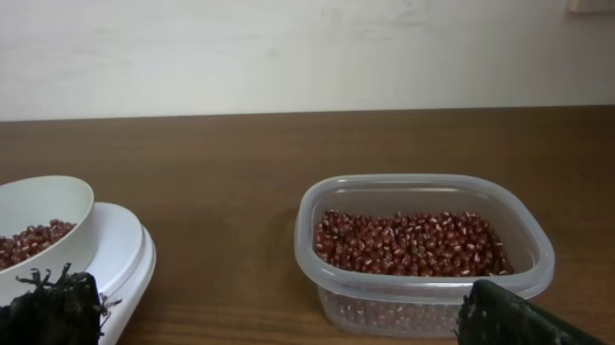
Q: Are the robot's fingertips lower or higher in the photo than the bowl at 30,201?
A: Lower
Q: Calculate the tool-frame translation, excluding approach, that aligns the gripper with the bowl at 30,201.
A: 22.3 cm to the left, 9.8 cm down
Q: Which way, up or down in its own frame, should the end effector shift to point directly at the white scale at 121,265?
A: Down
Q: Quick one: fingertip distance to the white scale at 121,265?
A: About 24.4 cm
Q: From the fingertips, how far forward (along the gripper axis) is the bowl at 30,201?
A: About 20.7 cm
